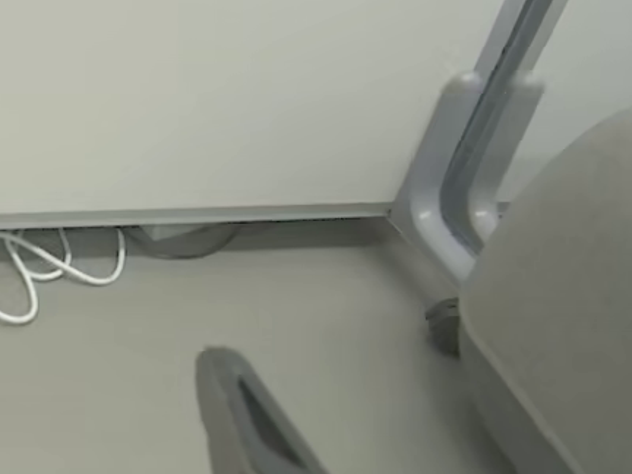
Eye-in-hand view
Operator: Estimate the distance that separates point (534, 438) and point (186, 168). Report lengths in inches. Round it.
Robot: 16 inches
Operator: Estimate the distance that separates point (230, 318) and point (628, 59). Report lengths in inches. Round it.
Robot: 20 inches
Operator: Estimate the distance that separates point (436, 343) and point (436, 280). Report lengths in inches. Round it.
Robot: 5 inches
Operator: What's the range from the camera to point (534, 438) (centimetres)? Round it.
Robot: 61 centimetres
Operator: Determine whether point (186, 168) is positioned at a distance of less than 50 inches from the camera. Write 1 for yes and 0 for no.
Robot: 1
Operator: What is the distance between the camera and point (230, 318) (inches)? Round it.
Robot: 31 inches
